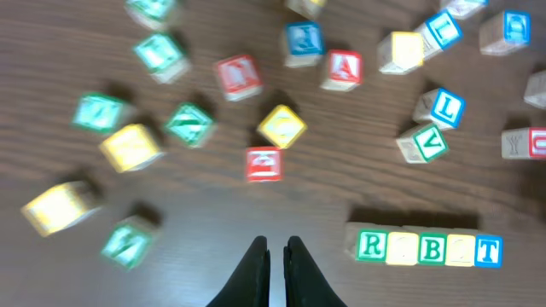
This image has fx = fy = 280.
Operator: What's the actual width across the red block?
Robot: 32mm.
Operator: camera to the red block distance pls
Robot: 245mm.
